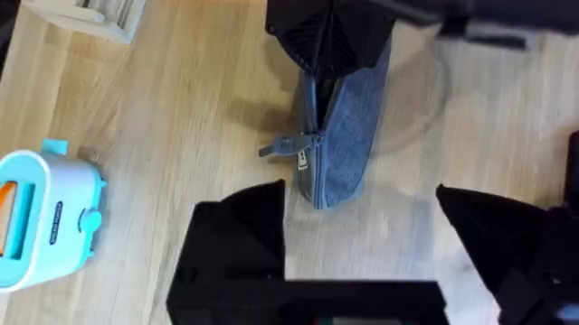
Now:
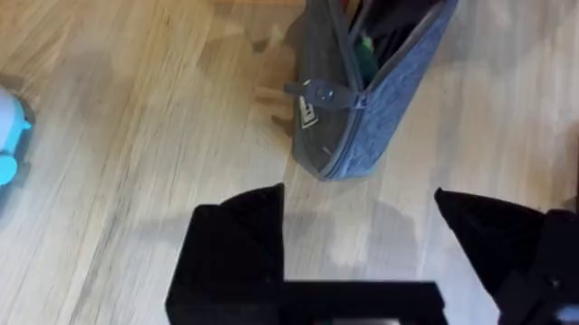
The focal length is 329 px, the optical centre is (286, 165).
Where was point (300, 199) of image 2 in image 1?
[303, 222]
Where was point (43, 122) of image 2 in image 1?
[113, 179]
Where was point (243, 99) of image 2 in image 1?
[252, 144]
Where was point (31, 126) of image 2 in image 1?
[106, 184]
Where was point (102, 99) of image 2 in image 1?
[150, 157]
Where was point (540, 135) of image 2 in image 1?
[525, 144]
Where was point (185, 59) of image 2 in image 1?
[204, 117]
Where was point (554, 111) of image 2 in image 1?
[540, 118]
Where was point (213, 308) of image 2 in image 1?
on the gripper
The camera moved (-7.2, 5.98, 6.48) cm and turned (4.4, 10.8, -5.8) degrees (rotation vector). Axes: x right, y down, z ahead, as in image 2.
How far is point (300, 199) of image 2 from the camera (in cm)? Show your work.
Match in image 1: (303, 222)
Lens distortion: small
Corrected for the turn = (303, 222) rotated by (-4.4, -10.8, 5.8) degrees = (233, 247)
Disparity in x = 233 - 300 = -67 px
Pixels from centre = 233 - 286 = -53 px
Depth = (focal length * move right - pixels from centre * move ahead) / disparity = (329 * (-7.2) - (-53) * 6.48) / (-67) = (-2368.8 - (-343.44)) / (-67) = -2025.36 / (-67) = 30.2 cm
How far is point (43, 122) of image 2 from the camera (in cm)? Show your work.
Match in image 1: (113, 179)
Lens distortion: small
Corrected for the turn = (113, 179) rotated by (-4.4, -10.8, 5.8) degrees = (21, 185)
Disparity in y = 185 - 122 = 63 px
Pixels from centre = 185 - 165 = 20 px
Depth = (focal length * move down - pixels from centre * move ahead) / disparity = (329 * 5.98 - 20 * 6.48) / 63 = (1967.42 - 129.6) / 63 = 1837.82 / 63 = 29.2 cm
